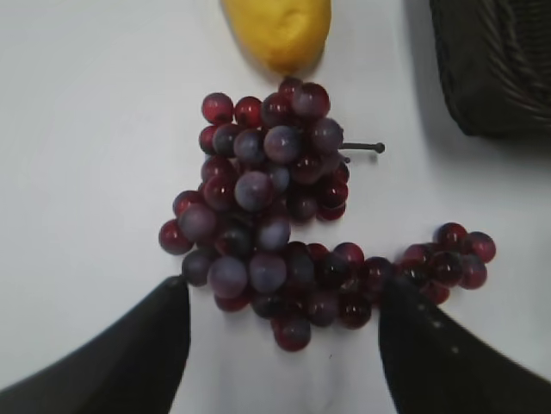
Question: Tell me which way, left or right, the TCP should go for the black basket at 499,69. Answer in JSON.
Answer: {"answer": "right"}

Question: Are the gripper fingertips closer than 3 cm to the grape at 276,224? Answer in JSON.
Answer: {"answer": false}

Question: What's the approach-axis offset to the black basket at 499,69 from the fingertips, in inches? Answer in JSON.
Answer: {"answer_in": 3.7}

